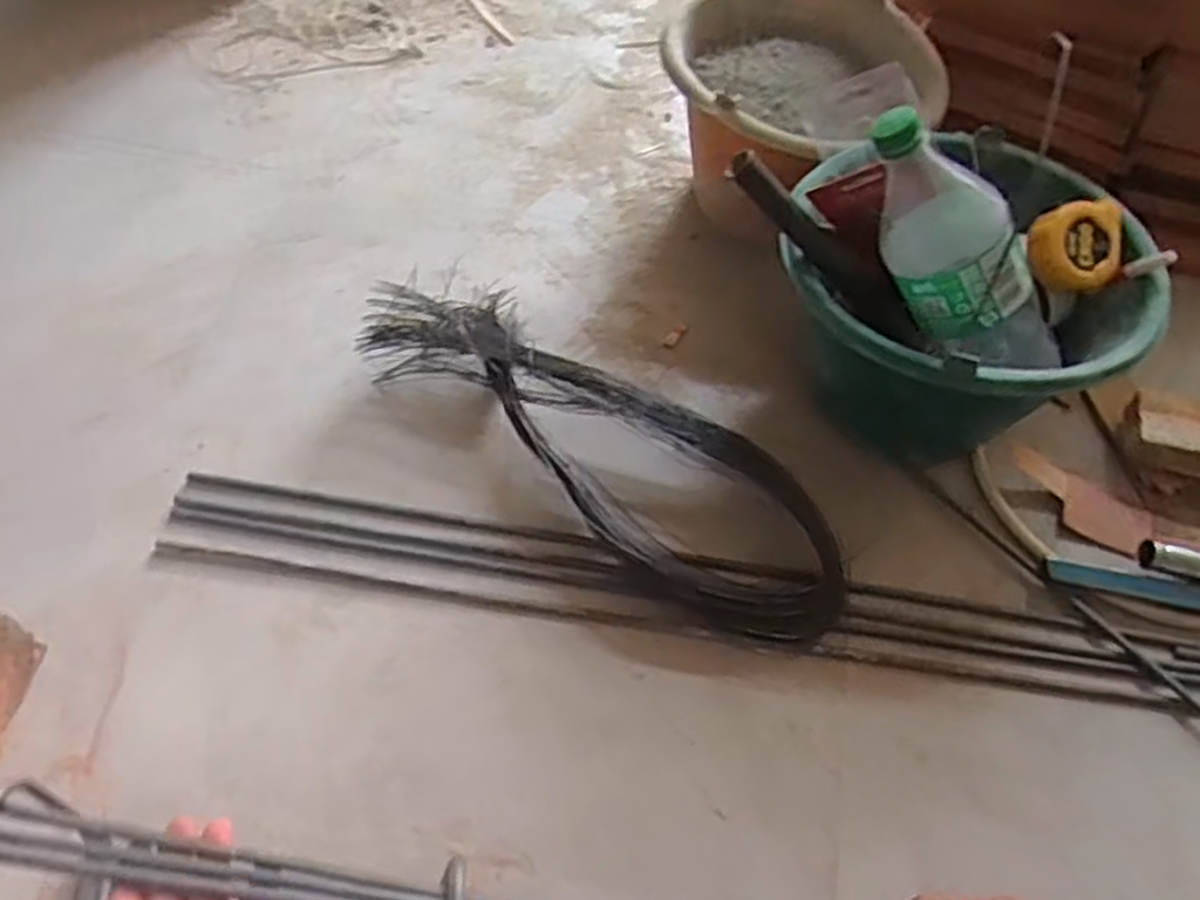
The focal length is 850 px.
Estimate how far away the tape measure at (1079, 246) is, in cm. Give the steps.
Edge pixels: (1075, 200), (1075, 294)
Real span ≈ 7.2 cm
Span in pixels = 294 − 200 = 94 px
Distance from the camera = focal length × real span / span in pixels = 850 × 7.2 / 94 = 65.1 cm
